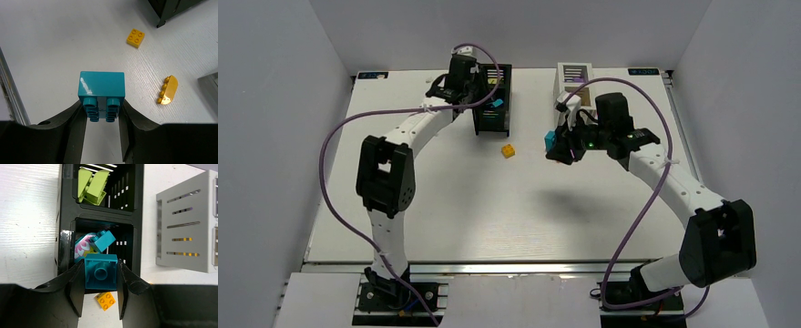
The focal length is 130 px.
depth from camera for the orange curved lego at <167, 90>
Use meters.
0.268m

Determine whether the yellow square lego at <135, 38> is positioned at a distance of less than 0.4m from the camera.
Yes

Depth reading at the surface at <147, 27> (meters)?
0.326m

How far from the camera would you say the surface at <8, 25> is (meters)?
0.402m

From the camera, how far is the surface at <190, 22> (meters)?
0.310m

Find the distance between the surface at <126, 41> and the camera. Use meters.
0.319m

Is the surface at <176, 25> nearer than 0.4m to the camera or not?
Yes

